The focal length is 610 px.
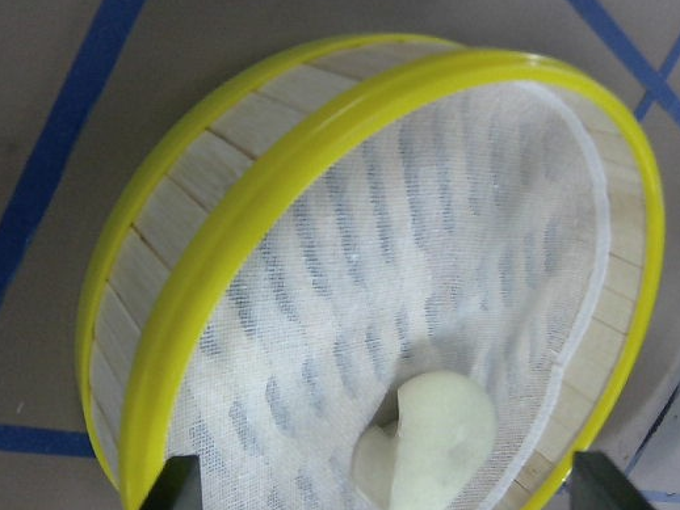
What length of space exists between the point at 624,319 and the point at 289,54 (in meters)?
0.18

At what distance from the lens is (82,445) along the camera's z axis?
212 millimetres

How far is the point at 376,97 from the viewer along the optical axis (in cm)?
14.7

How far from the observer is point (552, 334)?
0.29m

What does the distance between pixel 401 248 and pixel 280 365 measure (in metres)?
0.06

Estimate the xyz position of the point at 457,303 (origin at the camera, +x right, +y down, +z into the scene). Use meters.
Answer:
(0.048, 0.020, 0.248)

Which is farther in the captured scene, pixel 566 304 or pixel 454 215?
pixel 566 304

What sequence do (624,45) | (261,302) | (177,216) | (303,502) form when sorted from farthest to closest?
(624,45)
(303,502)
(261,302)
(177,216)

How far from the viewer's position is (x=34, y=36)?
0.516 ft

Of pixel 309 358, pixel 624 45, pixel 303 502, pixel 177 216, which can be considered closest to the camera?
pixel 177 216

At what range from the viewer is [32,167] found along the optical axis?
169mm

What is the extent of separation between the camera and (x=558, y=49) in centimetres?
26.0

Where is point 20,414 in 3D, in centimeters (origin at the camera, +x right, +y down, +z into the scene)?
(-10.3, 5.2, 19.6)

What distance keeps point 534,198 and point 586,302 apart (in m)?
0.07

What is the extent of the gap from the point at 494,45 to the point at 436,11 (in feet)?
0.11

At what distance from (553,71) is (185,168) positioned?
108 millimetres

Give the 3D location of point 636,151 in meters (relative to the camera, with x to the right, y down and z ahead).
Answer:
(0.106, -0.037, 0.217)

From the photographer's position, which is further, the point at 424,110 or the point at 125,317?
the point at 424,110

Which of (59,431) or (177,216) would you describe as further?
(59,431)

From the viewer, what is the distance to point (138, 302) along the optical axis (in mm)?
158

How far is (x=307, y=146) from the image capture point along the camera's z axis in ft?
0.47

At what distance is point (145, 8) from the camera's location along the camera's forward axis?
16.8cm

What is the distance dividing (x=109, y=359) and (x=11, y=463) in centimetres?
6.8
